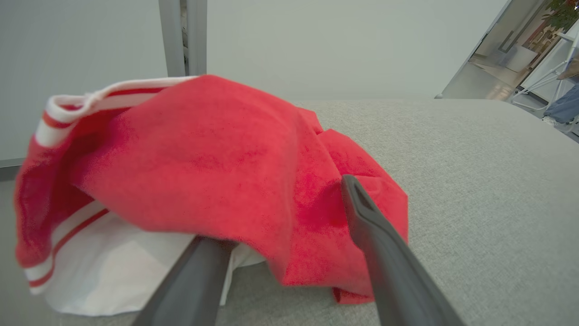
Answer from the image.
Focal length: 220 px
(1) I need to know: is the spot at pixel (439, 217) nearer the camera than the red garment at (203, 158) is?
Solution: nope
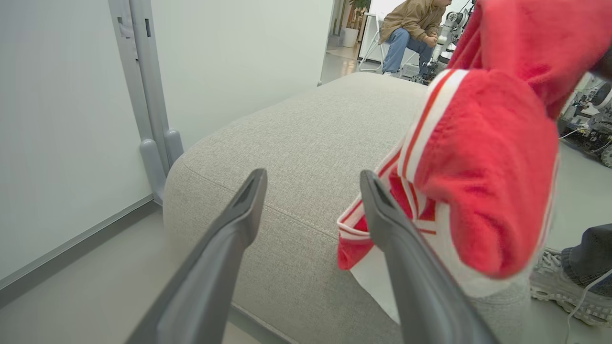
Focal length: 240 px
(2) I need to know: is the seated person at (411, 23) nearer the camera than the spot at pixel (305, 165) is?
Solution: nope
